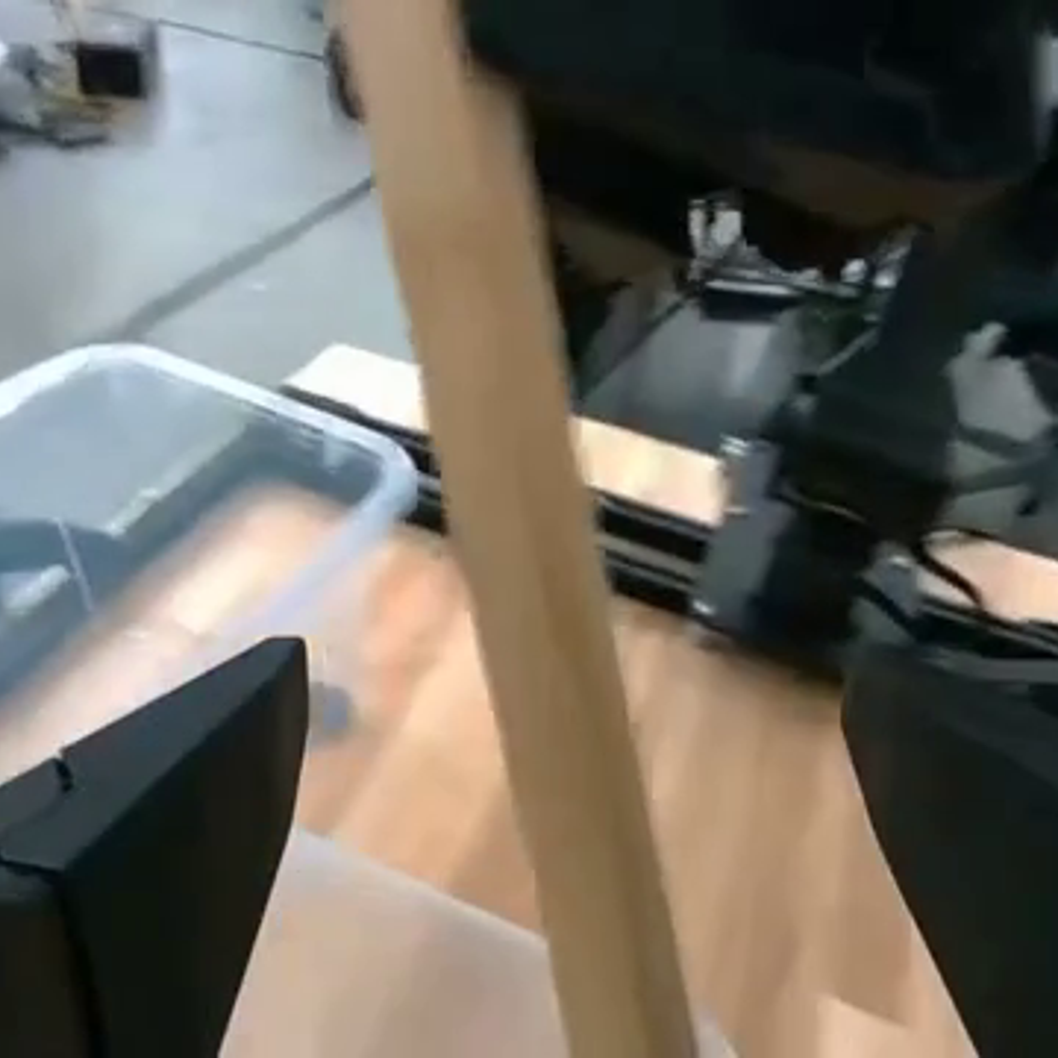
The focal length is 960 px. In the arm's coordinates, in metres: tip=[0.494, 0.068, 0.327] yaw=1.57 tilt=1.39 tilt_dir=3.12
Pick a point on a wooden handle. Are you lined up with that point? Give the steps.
Wooden handle: pixel (518, 530)
Going straight down, the gripper lands at: (572, 748)
Error right in the picture ≈ -0.010 m
Error up in the picture ≈ 0.011 m
Picture right, in the arm's axes = (cos(yaw), sin(yaw)) = (cos(1.57), sin(1.57)) = (0.001, 1.000)
Picture up, in the arm's axes = (-sin(yaw), cos(yaw)) = (-1.000, 0.001)
Move = error right · picture right + error up · picture up = -0.010 · (0.001, 1.000) + 0.011 · (-1.000, 0.001) = (-0.011, -0.010) m
Goal = tip + move = (0.494, 0.068) + (-0.011, -0.010) = (0.483, 0.058) m
Distance to move = √((-0.011)² + (-0.010)²) = 0.015 m
Lined up (within 0.02 m)? 0.015 < 0.02, so yes
